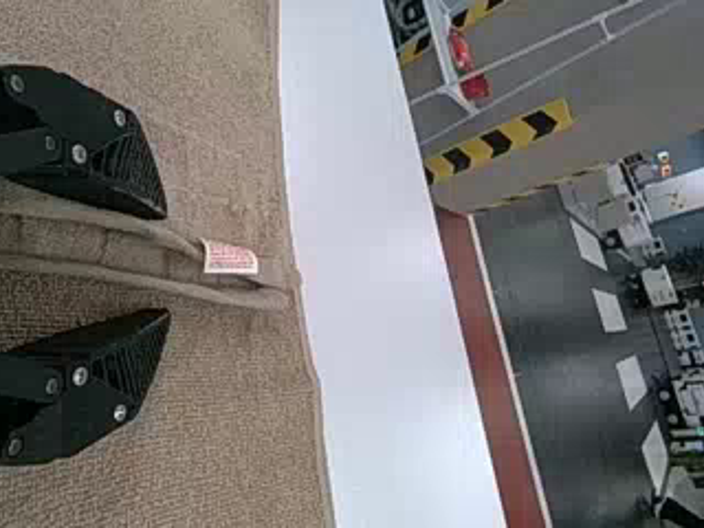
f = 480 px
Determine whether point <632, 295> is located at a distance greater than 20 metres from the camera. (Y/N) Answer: N.
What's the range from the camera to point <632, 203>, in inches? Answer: 316.0 inches.
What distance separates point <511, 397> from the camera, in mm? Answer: 2870 millimetres.
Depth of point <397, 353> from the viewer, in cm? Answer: 35.3 centimetres.
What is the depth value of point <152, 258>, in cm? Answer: 19.5 centimetres.
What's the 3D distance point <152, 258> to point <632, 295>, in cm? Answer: 1039.4 centimetres.
